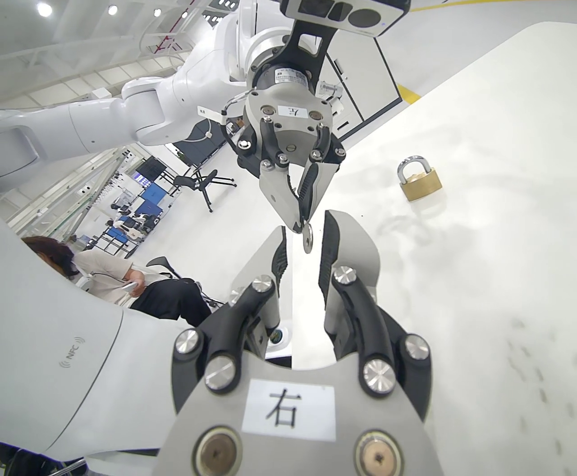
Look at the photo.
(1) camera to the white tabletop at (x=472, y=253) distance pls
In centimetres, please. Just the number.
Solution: 20.4
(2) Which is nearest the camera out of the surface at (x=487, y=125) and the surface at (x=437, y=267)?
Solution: surface at (x=437, y=267)
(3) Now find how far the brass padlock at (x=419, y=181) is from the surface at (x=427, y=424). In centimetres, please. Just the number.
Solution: 25.1
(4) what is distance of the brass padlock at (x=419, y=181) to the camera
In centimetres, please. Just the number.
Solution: 27.4
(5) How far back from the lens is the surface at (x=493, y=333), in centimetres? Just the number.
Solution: 15.8
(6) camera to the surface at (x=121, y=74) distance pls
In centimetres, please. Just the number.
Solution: 442.0
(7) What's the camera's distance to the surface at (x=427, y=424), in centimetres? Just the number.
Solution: 15.2
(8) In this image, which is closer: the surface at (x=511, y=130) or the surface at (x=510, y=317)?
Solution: surface at (x=510, y=317)
